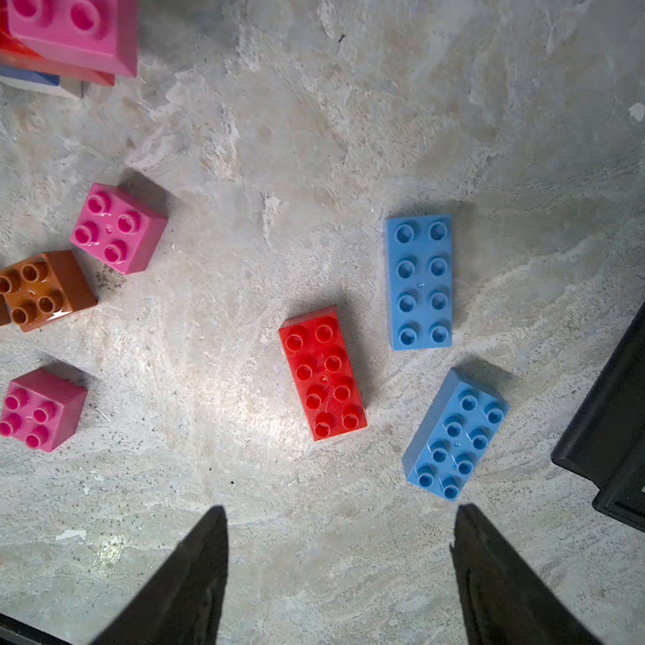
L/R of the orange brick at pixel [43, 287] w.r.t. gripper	Left
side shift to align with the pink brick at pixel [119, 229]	10.6 cm left
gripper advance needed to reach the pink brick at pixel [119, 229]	11.1 cm
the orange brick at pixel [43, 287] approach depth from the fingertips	10.9 cm
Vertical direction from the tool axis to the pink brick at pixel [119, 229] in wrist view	Up
